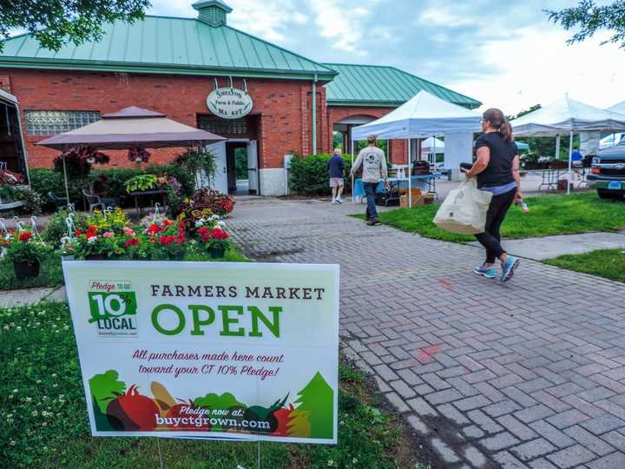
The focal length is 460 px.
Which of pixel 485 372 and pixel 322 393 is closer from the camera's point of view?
pixel 322 393

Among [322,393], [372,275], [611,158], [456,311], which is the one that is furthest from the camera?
[611,158]

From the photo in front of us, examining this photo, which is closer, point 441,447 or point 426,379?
point 441,447

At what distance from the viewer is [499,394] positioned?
307 centimetres

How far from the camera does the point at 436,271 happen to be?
620 cm

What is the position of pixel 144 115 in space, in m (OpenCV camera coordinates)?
(-4.10, -2.89, 11.25)

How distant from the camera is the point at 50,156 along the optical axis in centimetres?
1565

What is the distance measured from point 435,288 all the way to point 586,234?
488cm

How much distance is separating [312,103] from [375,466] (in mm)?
17890

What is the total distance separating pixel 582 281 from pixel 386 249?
300 centimetres

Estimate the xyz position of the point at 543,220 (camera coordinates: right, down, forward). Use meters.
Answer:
(4.95, -0.31, 9.87)

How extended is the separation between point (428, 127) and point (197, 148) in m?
5.88

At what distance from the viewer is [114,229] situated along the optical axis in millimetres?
6059

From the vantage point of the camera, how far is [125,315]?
203 cm

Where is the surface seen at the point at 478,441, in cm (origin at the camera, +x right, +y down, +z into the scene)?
(94, 117, 260)

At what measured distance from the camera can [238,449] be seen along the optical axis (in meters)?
2.63

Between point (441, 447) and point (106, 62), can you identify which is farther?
point (106, 62)

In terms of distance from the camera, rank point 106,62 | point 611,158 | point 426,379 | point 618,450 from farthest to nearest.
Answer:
point 106,62, point 611,158, point 426,379, point 618,450

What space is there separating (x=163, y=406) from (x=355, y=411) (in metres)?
1.29

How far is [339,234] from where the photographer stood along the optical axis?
9328 millimetres

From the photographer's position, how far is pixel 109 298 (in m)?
2.00

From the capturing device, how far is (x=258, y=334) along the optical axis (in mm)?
1994

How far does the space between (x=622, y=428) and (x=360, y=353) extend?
1.81 metres
